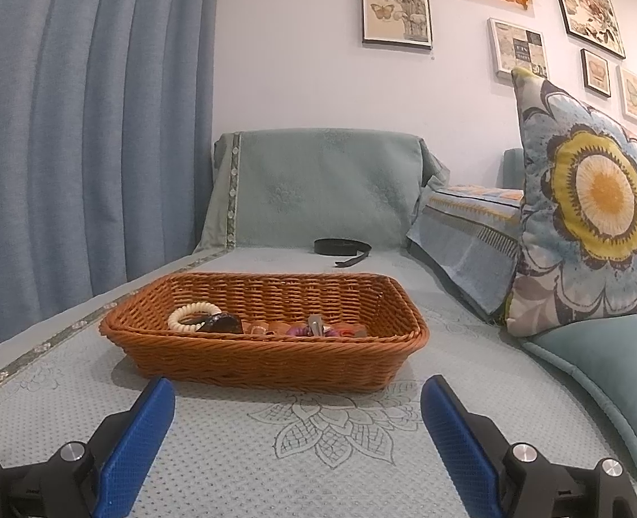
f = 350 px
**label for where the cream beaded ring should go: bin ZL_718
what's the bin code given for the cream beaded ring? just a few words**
ZL_718

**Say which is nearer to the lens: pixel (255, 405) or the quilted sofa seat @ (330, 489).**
For pixel (255, 405) versus the quilted sofa seat @ (330, 489), closer to the camera is the quilted sofa seat @ (330, 489).

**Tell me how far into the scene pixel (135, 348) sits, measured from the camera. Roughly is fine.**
From the viewpoint of this photo, pixel (135, 348) is 264 mm away.

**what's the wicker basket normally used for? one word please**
storage

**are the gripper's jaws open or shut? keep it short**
open

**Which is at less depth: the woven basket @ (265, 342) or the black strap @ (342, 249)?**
Of the woven basket @ (265, 342) and the black strap @ (342, 249), the lower depth value goes to the woven basket.

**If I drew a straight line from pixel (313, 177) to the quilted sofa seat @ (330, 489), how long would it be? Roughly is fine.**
As the crow flies, pixel (313, 177) to the quilted sofa seat @ (330, 489) is 1139 mm.

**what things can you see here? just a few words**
basket, cushion, curtain, black strap, framed pictures

